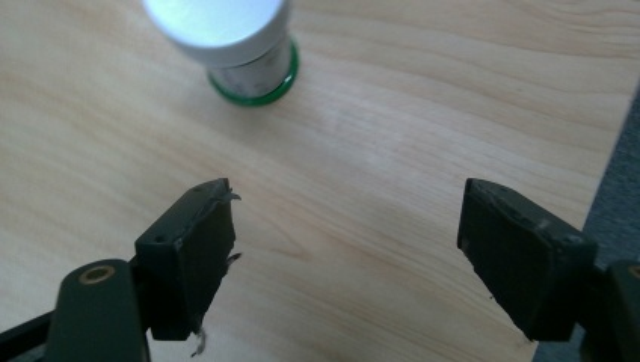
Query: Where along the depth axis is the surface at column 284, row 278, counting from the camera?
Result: Around 5.4 inches.
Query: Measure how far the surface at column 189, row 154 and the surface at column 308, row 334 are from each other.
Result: Around 3.6 inches.
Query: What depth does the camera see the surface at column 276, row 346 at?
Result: Around 5.3 inches.
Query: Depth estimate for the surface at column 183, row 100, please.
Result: Around 5.7 inches.
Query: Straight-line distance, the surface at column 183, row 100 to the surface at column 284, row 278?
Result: Around 3.5 inches.
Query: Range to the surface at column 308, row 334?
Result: Around 5.3 inches.
